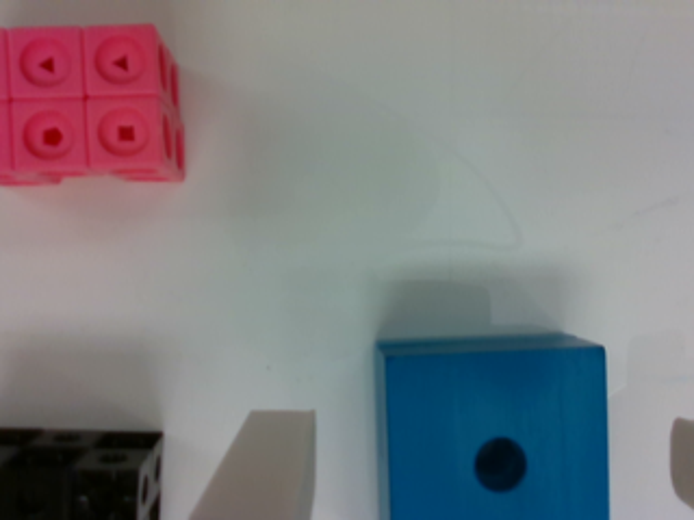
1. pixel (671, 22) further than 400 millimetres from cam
no
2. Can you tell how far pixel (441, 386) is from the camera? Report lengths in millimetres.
Estimated at 202 millimetres.
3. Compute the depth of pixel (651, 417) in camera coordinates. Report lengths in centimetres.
It's roughly 24.0 centimetres from the lens.
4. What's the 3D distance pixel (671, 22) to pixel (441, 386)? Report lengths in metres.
It comes to 0.153 metres.
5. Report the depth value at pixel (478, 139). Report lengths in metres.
Estimated at 0.231 metres.
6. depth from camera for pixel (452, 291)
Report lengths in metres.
Depth: 0.232 metres.
